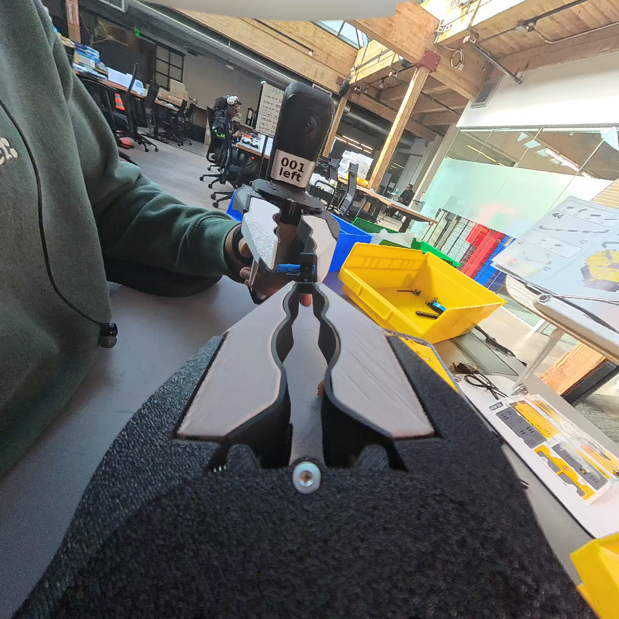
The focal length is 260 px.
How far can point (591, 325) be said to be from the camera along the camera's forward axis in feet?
0.942

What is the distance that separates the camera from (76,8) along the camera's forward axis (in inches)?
168.73

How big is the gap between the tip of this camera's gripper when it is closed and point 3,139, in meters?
0.203

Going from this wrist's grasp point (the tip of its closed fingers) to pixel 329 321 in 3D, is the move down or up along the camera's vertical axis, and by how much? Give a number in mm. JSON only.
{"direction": "down", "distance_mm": 19}

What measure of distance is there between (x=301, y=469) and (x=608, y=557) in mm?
290

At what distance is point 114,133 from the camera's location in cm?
328.3

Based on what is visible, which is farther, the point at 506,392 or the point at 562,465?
the point at 506,392

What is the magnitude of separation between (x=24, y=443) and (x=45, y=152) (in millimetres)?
205

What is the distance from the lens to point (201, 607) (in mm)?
37

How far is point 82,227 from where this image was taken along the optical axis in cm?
22.0

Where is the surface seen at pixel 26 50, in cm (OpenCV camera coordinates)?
(-20.5, -18.8, 18.8)

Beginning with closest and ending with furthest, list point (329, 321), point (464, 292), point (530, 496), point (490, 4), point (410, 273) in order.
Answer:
point (329, 321) < point (530, 496) < point (464, 292) < point (410, 273) < point (490, 4)

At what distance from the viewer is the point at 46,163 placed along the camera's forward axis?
0.194m

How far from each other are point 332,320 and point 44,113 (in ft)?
0.904

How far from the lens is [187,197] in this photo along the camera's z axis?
9.854ft

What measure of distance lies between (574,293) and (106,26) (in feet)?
26.675

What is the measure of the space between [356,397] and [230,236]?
27.9cm

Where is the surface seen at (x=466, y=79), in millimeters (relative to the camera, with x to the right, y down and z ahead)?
(2721, -3999, 4514)

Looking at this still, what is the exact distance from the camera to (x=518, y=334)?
310.5 centimetres

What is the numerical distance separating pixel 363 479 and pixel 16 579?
0.641 feet

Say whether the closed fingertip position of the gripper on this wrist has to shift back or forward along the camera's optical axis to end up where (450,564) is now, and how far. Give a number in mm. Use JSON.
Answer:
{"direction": "back", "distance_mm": 111}

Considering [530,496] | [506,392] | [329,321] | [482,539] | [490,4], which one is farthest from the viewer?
[490,4]

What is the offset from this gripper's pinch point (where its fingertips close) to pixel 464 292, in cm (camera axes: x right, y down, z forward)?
(36.1, -2.6, 45.5)

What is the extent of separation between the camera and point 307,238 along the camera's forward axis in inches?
7.82

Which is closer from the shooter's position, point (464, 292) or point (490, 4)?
point (464, 292)

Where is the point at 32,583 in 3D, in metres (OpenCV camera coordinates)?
(-0.134, 0.133, 0.126)

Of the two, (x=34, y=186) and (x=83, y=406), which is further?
(x=83, y=406)
